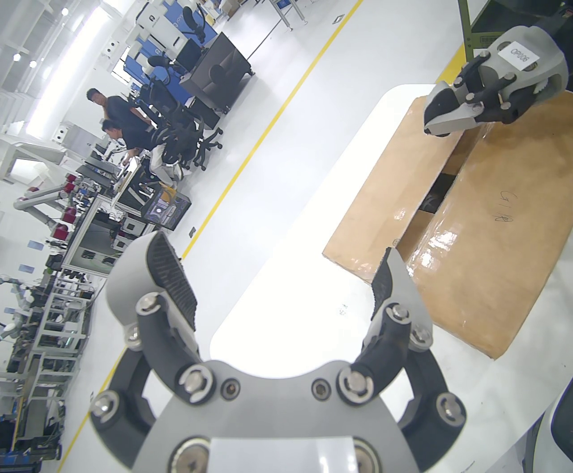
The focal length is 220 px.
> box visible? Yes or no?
Yes.
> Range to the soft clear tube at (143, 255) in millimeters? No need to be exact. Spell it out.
Not visible.
